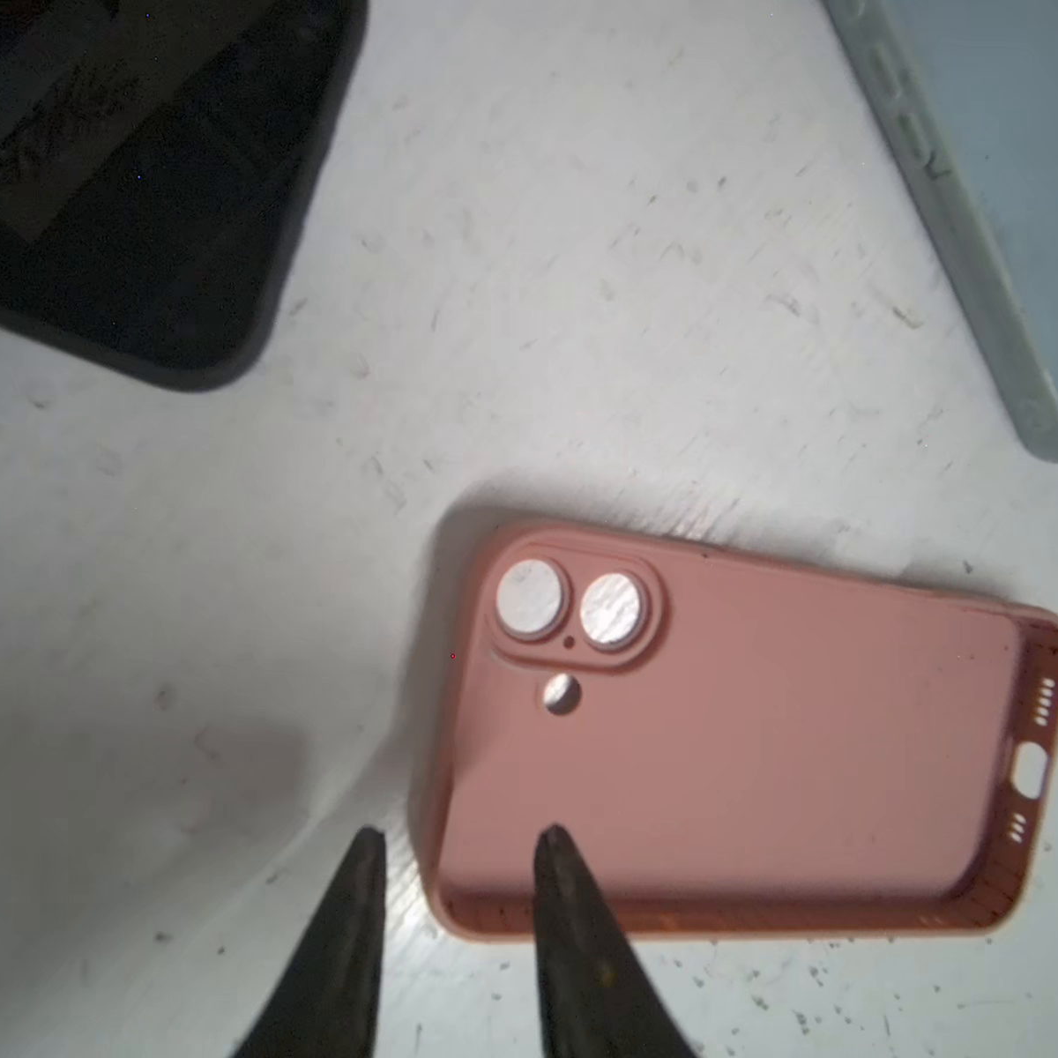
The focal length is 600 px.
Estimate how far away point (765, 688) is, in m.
0.129
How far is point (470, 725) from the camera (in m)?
0.114
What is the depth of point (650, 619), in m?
0.121
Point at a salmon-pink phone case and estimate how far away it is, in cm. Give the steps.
Location: (789, 769)
Endpoints: (713, 935), (780, 562)
Size in pixels = √((780 - 713)² + (935 - 562)²) = 379 px
Actual size ≈ 7.6 cm
Distance = focal length × actual size / size in pixels = 600 × 7.6 / 379 = 12.0 cm
